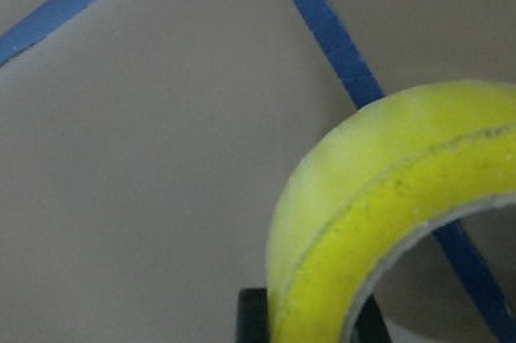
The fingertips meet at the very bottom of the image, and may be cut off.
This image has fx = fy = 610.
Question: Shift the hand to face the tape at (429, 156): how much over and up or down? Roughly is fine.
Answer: right 1 inch, up 2 inches

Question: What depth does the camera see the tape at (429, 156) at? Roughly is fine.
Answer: 5 inches

